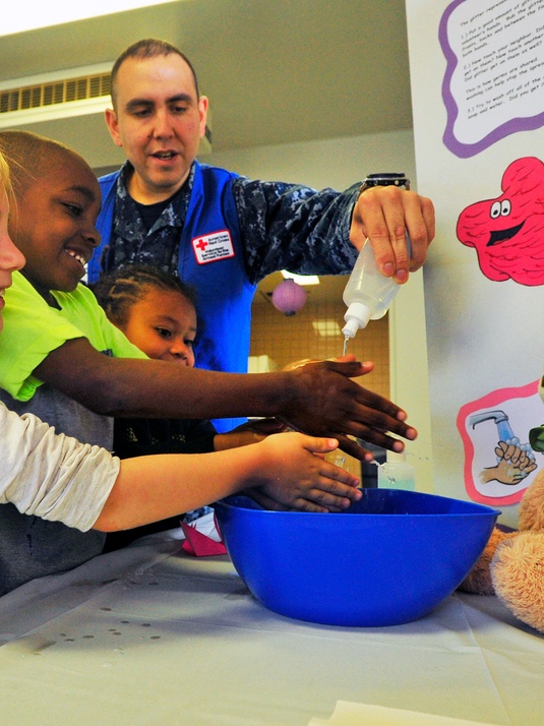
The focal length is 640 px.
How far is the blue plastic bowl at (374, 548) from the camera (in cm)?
55.1
